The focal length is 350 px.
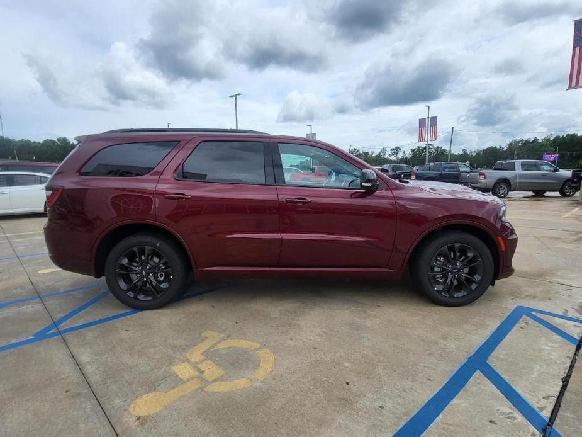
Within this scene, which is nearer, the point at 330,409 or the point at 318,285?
the point at 330,409

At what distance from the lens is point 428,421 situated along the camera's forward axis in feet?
6.57

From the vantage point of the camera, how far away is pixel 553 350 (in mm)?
2711

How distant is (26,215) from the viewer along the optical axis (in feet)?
37.2

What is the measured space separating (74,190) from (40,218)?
9.16 metres

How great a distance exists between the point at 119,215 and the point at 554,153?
9905 cm

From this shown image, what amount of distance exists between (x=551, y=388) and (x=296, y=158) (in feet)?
8.95

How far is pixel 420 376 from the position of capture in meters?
2.42

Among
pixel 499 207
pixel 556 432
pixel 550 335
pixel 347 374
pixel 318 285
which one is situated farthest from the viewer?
pixel 318 285

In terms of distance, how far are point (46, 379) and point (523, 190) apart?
696 inches

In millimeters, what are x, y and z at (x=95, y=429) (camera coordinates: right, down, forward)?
(-1122, 1207, 1979)

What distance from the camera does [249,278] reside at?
347cm

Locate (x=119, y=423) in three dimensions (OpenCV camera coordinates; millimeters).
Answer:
(-1004, 1198, 2018)

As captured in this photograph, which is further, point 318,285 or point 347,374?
point 318,285

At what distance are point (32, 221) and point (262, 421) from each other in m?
10.8

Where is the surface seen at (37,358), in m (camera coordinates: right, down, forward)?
(-1.97, 1.09, 2.68)

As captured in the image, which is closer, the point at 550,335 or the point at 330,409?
the point at 330,409

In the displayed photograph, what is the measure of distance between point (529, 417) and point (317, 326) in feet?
5.31

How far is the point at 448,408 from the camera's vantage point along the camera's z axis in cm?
211

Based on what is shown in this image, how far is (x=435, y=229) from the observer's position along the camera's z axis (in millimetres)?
3418

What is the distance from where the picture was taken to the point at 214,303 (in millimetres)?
3695

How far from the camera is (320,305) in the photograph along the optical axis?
11.8 feet

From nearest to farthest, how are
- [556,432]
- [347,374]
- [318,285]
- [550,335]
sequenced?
[556,432]
[347,374]
[550,335]
[318,285]
